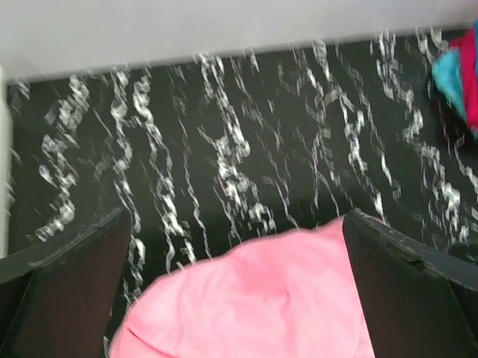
How far should the hand move laterally to line up with the pink cloth near (264, 318)?
=> Right by 30mm.
From the tips of the fingers, how far forward along the approach axis is the pink cloth near (264, 318)?
=> 84mm.
